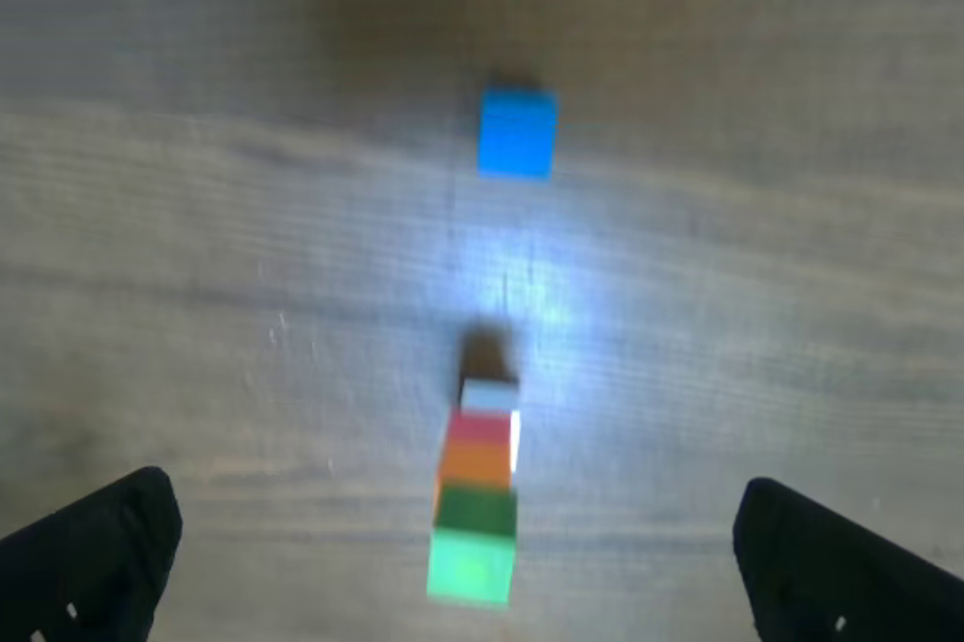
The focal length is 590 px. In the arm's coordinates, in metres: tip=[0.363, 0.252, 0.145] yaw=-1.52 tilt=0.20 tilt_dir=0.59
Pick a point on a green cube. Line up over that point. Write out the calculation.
Green cube: pixel (473, 555)
Spot straight below the gripper: (498, 281)
Gap right in the picture ≈ 0.000 m
Gap up in the picture ≈ -0.066 m
Picture right, in the arm's axes = (cos(yaw), sin(yaw)) = (cos(-1.52), sin(-1.52)) = (0.051, -0.999)
Picture up, in the arm's axes = (-sin(yaw), cos(yaw)) = (0.999, 0.051)
Move = gap right × picture right + gap up × picture up = 0.000 × (0.051, -0.999) + (-0.066) × (0.999, 0.051) = (-0.066, -0.003) m
New position = tip + move = (0.363, 0.252) + (-0.066, -0.003) = (0.297, 0.249) m
Distance to move = √((-0.066)² + (-0.003)²) = 0.066 m
Lined up before the move (within 0.02 m)? 0.066 ≥ 0.02, so no
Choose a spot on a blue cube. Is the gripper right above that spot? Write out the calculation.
Blue cube: pixel (520, 109)
Spot straight below the gripper: (498, 281)
Gap right in the picture ≈ 0.005 m
Gap up in the picture ≈ 0.068 m
Picture right, in the arm's axes = (cos(yaw), sin(yaw)) = (cos(-1.52), sin(-1.52)) = (0.051, -0.999)
Picture up, in the arm's axes = (-sin(yaw), cos(yaw)) = (0.999, 0.051)
Move = gap right × picture right + gap up × picture up = 0.005 × (0.051, -0.999) + 0.068 × (0.999, 0.051) = (0.068, -0.002) m
New position = tip + move = (0.363, 0.252) + (0.068, -0.002) = (0.431, 0.250) m
Distance to move = √(0.068² + (-0.002)²) = 0.068 m
Lined up (within 0.02 m)? 0.068 ≥ 0.02, so no
